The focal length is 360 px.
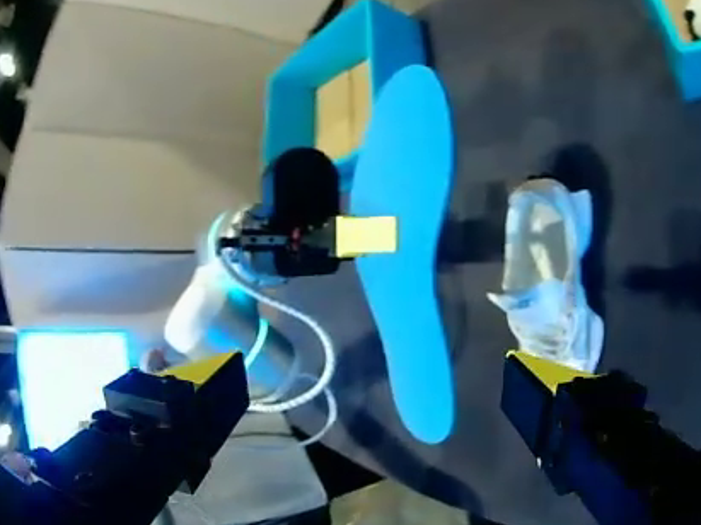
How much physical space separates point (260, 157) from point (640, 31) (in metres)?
2.047

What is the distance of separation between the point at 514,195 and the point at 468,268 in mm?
203

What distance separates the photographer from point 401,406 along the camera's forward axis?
0.818 ft

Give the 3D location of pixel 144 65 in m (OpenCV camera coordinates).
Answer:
(-1.230, -1.095, 1.603)

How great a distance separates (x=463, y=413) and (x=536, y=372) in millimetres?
527

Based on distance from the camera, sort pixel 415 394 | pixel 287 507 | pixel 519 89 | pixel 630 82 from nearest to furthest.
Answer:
pixel 415 394 → pixel 630 82 → pixel 519 89 → pixel 287 507

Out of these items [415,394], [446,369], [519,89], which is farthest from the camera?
[519,89]

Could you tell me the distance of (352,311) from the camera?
76.8cm

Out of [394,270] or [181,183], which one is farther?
[181,183]

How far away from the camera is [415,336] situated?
0.731ft

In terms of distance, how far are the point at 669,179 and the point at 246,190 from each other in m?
2.005

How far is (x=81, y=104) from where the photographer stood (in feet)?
4.652

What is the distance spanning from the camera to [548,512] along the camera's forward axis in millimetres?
407

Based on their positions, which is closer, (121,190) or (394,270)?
(394,270)

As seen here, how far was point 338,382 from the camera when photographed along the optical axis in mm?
821

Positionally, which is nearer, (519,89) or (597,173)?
(597,173)

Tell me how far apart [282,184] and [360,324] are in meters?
0.499

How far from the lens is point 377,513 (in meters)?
1.922

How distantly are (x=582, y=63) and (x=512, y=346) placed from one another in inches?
16.48

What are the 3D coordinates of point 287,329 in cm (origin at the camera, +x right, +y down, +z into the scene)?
(-18.0, 19.3, 100.3)

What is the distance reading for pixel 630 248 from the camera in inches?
13.41

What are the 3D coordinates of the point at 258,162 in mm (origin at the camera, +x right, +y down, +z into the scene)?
(-562, -591, 2060)

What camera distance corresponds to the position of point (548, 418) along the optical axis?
0.078 metres
